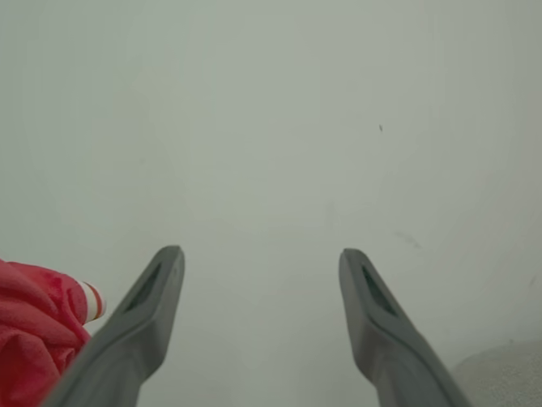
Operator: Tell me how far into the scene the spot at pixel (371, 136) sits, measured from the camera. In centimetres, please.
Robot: 54.6 cm
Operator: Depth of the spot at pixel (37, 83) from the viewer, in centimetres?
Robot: 61.8 cm
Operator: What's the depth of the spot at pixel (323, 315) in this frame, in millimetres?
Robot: 613 mm
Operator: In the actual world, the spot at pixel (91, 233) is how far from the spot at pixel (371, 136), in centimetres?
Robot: 47.0 cm
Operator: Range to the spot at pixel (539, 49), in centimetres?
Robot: 49.0 cm
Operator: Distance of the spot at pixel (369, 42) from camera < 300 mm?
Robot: Nope
